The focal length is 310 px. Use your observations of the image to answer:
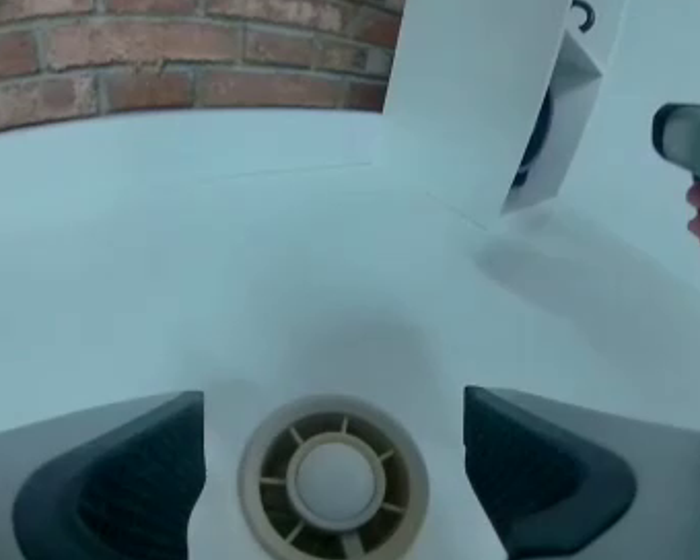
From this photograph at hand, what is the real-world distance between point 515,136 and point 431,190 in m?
0.145

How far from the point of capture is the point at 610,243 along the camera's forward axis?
477 mm

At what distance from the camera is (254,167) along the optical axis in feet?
1.271

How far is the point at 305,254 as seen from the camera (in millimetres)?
287

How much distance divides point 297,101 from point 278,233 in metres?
0.285

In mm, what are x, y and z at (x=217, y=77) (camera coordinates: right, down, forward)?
(-183, -276, 354)

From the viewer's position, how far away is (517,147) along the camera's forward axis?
0.320 m

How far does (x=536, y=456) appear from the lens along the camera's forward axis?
0.225ft

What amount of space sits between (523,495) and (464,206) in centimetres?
38.2

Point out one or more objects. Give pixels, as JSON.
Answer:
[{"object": "small cream fan", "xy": [334, 484]}]

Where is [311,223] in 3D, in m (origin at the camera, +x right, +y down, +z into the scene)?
(-0.041, -0.060, 0.327)

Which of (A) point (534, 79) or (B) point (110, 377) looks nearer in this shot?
(B) point (110, 377)

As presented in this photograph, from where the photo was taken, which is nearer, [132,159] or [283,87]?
[132,159]

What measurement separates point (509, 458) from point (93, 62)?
1.614 feet

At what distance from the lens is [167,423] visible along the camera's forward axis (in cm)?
8.5

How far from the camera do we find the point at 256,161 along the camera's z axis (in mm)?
385

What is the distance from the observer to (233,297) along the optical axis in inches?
9.12

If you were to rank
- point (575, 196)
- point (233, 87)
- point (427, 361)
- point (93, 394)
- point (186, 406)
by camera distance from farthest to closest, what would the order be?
point (575, 196) → point (233, 87) → point (427, 361) → point (93, 394) → point (186, 406)
